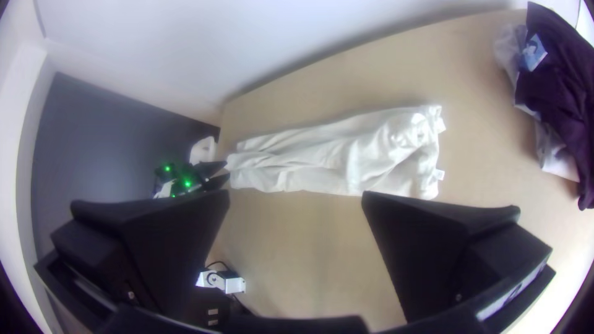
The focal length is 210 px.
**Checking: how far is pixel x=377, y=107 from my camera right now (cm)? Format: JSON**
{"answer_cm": 40.2}

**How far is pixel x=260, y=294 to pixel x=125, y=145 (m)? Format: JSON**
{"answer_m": 1.483}

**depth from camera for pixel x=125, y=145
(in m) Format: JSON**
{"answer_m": 1.239}

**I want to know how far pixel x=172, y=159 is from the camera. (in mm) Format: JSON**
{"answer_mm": 1514}

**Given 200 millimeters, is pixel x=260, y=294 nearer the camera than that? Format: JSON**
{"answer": false}

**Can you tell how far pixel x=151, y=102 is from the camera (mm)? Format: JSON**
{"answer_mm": 1372}

